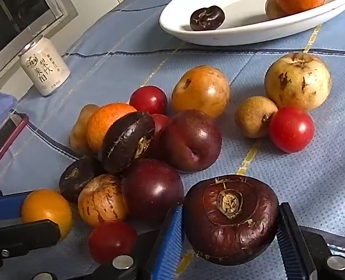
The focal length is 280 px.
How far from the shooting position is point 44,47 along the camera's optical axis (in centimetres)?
40.1

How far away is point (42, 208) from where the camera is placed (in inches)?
6.53

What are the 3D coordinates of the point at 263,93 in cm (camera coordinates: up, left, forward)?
(3.6, -7.0, 20.6)

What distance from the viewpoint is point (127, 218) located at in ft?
0.567

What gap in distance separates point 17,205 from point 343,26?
33.2 cm

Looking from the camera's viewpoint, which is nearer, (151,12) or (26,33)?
(151,12)

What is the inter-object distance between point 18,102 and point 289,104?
0.527 metres

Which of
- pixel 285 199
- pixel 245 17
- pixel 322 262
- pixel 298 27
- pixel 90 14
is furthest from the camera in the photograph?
pixel 90 14

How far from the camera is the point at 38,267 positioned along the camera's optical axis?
0.611 ft

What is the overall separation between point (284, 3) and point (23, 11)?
1.491m

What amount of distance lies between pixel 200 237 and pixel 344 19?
0.265 meters

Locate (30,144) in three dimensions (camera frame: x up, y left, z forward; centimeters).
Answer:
(-0.5, 20.2, 35.4)

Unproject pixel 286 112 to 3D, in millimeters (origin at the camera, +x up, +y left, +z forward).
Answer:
(16, -67, 152)

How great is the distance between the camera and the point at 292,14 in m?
0.215

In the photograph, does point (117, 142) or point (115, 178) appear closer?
point (117, 142)

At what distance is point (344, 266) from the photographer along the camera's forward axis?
0.065 metres

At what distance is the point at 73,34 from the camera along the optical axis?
1.389 metres

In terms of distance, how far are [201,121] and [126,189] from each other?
0.060 meters

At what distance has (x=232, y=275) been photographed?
0.127 metres

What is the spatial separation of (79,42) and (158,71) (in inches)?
13.58

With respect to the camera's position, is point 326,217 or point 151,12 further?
point 151,12

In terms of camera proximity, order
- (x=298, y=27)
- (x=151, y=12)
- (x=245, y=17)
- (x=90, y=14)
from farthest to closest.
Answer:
1. (x=90, y=14)
2. (x=151, y=12)
3. (x=245, y=17)
4. (x=298, y=27)

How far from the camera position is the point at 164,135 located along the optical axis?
6.87 inches
